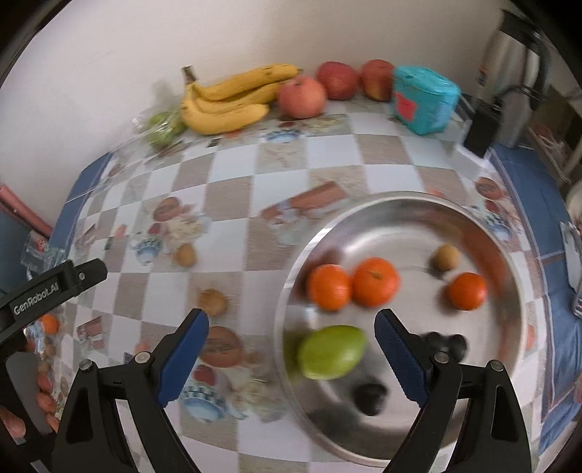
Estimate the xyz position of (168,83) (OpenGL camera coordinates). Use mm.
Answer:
(-266, 365, -333)

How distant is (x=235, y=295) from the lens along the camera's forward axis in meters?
0.208

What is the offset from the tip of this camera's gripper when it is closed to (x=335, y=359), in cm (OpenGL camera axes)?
(3.0, -3.9, -1.1)

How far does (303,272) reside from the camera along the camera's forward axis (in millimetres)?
177

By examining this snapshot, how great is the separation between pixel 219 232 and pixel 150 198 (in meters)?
0.163

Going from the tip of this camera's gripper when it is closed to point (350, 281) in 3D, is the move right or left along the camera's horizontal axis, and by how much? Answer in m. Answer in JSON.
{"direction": "right", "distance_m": 0.046}

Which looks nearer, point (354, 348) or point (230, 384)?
point (354, 348)

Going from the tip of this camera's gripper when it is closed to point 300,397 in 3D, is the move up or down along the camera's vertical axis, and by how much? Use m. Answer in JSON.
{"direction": "down", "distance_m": 0.071}

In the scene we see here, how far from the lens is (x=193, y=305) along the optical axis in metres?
0.211

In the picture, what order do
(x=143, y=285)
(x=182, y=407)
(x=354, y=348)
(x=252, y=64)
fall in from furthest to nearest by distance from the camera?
1. (x=252, y=64)
2. (x=143, y=285)
3. (x=182, y=407)
4. (x=354, y=348)

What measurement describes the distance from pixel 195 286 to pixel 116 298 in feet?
0.469

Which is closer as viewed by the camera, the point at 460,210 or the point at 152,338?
the point at 460,210

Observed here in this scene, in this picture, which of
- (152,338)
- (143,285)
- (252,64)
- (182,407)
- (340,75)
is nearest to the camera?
(182,407)

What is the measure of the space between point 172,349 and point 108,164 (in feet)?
2.031

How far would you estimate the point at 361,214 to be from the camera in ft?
0.611

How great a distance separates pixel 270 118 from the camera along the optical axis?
1.045 ft

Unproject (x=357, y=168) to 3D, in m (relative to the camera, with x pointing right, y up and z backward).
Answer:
(0.078, 0.096, -0.240)

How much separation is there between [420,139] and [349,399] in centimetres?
32.4

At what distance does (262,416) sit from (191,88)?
0.488m

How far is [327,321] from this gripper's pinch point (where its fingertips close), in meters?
0.065

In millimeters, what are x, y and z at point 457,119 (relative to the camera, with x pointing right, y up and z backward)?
(294, 228, -256)

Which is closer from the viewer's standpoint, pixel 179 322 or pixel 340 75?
pixel 179 322

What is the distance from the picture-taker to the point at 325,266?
6.82 inches

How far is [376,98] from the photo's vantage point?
0.292m

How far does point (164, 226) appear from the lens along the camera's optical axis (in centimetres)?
26.5

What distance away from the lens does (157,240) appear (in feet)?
0.847

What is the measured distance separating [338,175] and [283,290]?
0.150 meters
